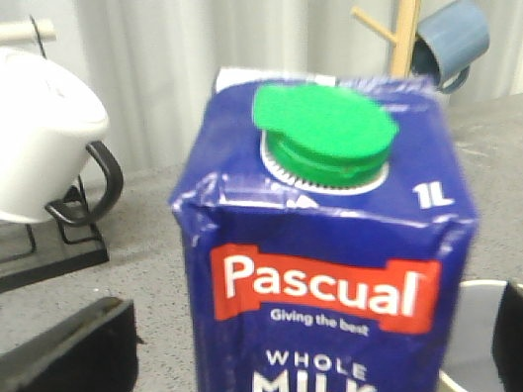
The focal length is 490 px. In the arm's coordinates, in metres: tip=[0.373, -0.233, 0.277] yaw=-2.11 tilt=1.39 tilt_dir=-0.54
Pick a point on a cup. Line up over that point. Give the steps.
Cup: at (53, 119)
Going straight down, the gripper lands at: (315, 356)
Offset right in the picture ≈ -0.165 m
Offset up in the picture ≈ 0.221 m
Picture right, in the arm's axes = (cos(yaw), sin(yaw)) = (cos(-2.11), sin(-2.11)) = (-0.513, -0.858)
Picture up, in the arm's axes = (-sin(yaw), cos(yaw)) = (0.858, -0.513)
Move = offset right · picture right + offset up · picture up = -0.165 · (-0.513, -0.858) + 0.221 · (0.858, -0.513) = (0.274, 0.028) m
Target = tip + move = (0.373, -0.233) + (0.274, 0.028) = (0.647, -0.205) m
Distance to move = √(0.274² + 0.028²) = 0.275 m
Lined up before the move (within 0.02 m)? 0.275 ≥ 0.02, so no
